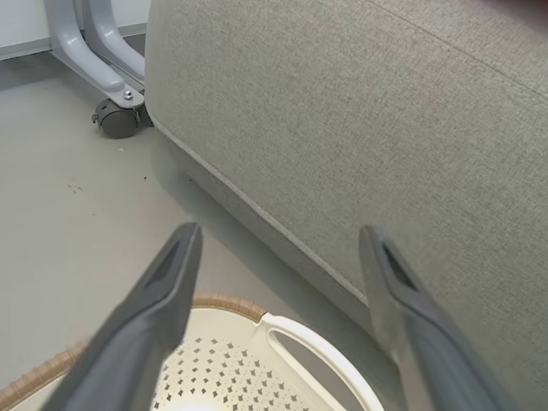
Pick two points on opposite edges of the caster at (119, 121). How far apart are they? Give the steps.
Physical size ≈ 6.4 cm
Edges: (95, 112), (137, 129)
Size in the image = √((137 − 95)² + (129 − 112)²) = 45 px
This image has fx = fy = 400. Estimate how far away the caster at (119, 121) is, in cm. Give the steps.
Distance = focal length × physical size ÷ size in the image = 400 × 6.4 ÷ 45 = 56.9 cm
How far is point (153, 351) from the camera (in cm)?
7.5
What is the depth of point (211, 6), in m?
0.342
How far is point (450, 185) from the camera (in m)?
0.263
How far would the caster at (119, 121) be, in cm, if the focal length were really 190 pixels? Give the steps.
Distance = focal length × physical size ÷ size in the image = 190 × 6.4 ÷ 45 = 27.0 cm
